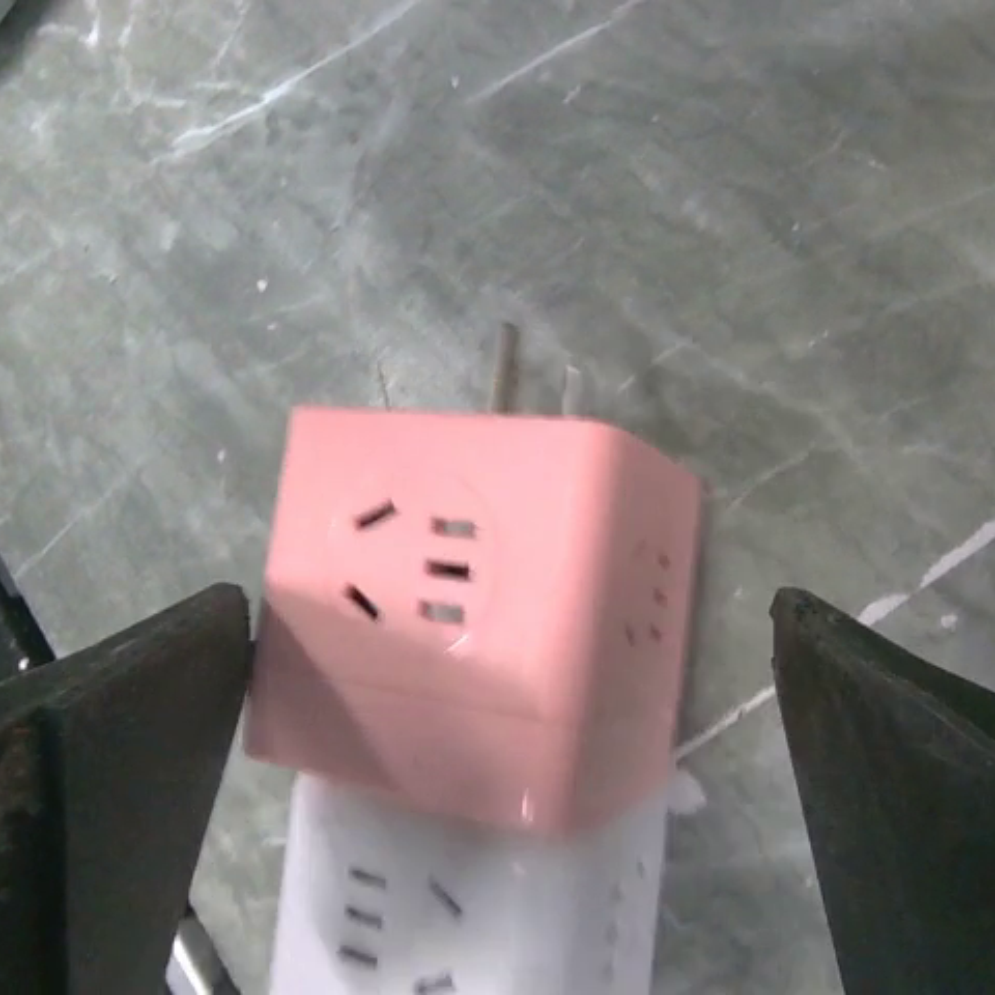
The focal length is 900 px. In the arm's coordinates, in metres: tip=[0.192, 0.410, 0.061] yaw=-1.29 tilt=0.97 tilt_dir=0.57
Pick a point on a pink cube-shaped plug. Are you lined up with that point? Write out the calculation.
Pink cube-shaped plug: at (479, 569)
Going straight down, the gripper lands at: (508, 606)
Offset right in the picture ≈ 0.002 m
Offset up in the picture ≈ 0.007 m
Picture right, in the arm's axes = (cos(yaw), sin(yaw)) = (cos(-1.29), sin(-1.29)) = (0.277, -0.961)
Picture up, in the arm's axes = (-sin(yaw), cos(yaw)) = (0.961, 0.277)
Move = offset right * picture right + offset up * picture up = 0.002 * (0.277, -0.961) + 0.007 * (0.961, 0.277) = (0.007, 0.000) m
Goal = tip + move = (0.192, 0.410) + (0.007, 0.000) = (0.199, 0.410) m
Length of the move = sqrt(0.007^2 + 0.000^2) = 0.007 m
Lined up (within 0.02 m)? 0.007 < 0.02, so yes
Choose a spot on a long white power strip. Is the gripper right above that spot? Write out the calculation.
Long white power strip: at (438, 906)
Going straight down, the gripper lands at: (508, 606)
Offset right in the picture ≈ -0.008 m
Offset up in the picture ≈ -0.047 m
Picture right, in the arm's axes = (cos(yaw), sin(yaw)) = (cos(-1.29), sin(-1.29)) = (0.277, -0.961)
Picture up, in the arm's axes = (-sin(yaw), cos(yaw)) = (0.961, 0.277)
Move = offset right * picture right + offset up * picture up = -0.008 * (0.277, -0.961) + (-0.047) * (0.961, 0.277) = (-0.047, -0.005) m
Goal = tip + move = (0.192, 0.410) + (-0.047, -0.005) = (0.145, 0.405) m
Length of the move = sqrt((-0.047)^2 + (-0.005)^2) = 0.047 m
Lined up (within 0.02 m)? 0.047 >= 0.02, so no
